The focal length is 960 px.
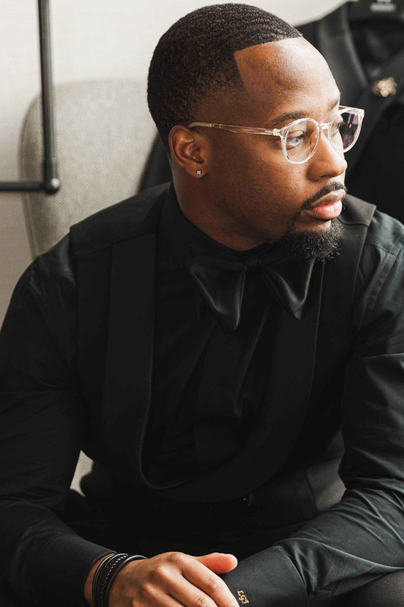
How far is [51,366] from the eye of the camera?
1.30m

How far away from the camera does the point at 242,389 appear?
4.20 ft

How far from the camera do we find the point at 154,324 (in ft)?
4.26

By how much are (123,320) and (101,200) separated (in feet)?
1.75

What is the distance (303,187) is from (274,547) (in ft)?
1.47

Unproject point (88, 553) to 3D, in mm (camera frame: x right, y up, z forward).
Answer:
(-135, -298, 1134)

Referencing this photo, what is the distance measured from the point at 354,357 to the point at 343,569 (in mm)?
284

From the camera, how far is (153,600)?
1.02 m

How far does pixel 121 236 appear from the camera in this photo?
1352mm

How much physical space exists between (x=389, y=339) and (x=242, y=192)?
264 millimetres

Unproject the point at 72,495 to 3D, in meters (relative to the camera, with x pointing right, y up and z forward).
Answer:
(-0.19, -0.28, 1.41)

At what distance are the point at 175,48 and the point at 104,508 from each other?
66 cm

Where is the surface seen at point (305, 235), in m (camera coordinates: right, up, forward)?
(0.13, 0.09, 1.24)

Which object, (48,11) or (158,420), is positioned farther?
(48,11)

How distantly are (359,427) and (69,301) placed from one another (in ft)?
1.41

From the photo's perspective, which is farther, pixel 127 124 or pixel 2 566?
pixel 127 124

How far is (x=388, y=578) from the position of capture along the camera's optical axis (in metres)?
1.11

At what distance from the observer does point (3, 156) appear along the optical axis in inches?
76.3

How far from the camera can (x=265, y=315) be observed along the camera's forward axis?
1.28 metres

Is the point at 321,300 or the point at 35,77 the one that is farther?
the point at 35,77

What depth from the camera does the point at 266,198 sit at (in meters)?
1.23
